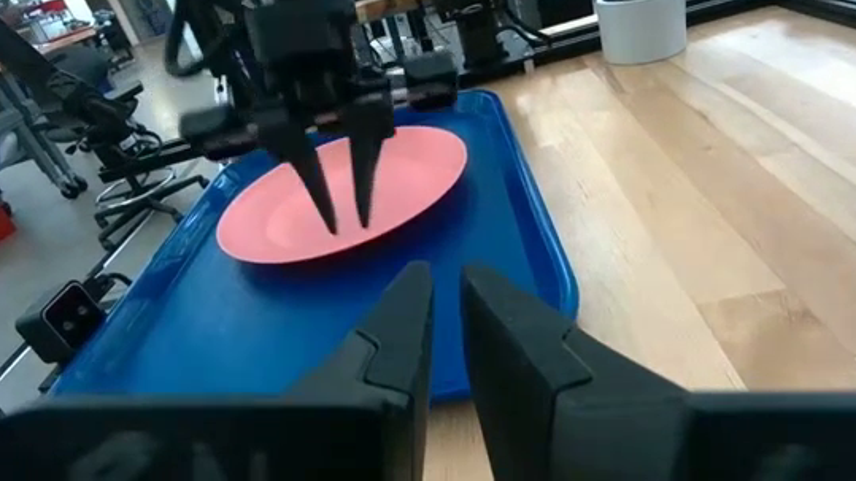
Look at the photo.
end effector tip to the plate located at (270, 229) distance	16.7 inches.
